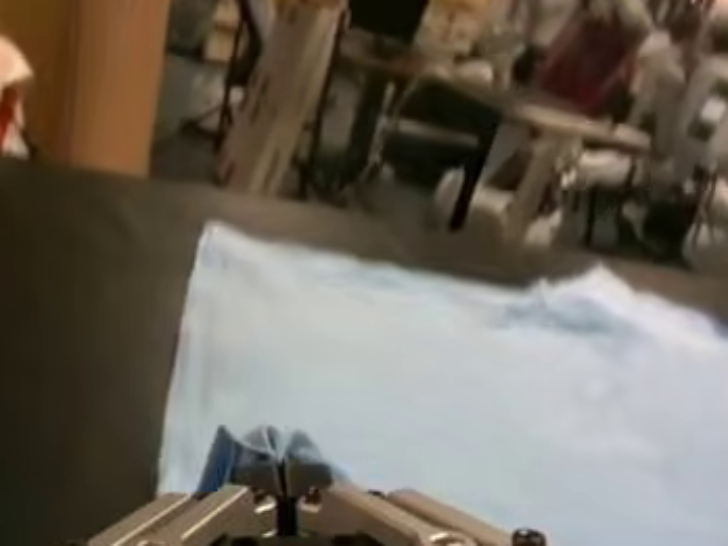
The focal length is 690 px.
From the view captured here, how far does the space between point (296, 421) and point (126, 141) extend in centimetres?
135.4

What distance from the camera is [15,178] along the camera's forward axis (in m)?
0.565

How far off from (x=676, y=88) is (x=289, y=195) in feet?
4.368

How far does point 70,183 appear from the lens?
587mm

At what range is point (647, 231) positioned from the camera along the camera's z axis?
2.263 m

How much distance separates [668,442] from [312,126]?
2.043 metres

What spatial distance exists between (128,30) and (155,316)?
1.273 metres

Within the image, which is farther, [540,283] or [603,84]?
[603,84]

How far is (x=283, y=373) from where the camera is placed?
0.421 m

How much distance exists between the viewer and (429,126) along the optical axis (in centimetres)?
417.8

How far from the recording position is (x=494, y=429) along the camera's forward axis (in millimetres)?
435

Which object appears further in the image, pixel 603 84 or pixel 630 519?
pixel 603 84

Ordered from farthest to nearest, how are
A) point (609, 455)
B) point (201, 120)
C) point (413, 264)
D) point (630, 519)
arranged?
point (201, 120) → point (413, 264) → point (609, 455) → point (630, 519)

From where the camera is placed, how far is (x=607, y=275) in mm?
761

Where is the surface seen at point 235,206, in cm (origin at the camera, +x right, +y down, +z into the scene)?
(-12.3, -6.3, 64.6)

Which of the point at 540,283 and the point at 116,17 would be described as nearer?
the point at 540,283

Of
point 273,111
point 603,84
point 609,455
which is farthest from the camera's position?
point 273,111

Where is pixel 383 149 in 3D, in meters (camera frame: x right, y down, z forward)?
(0.099, -0.733, 4.230)

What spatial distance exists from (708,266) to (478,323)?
1822mm

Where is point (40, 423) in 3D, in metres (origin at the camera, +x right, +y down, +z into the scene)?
(-0.161, 0.075, 0.319)

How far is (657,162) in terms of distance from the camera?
222.2cm

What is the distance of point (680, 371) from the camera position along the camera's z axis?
23.36 inches

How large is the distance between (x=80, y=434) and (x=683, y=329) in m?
0.552
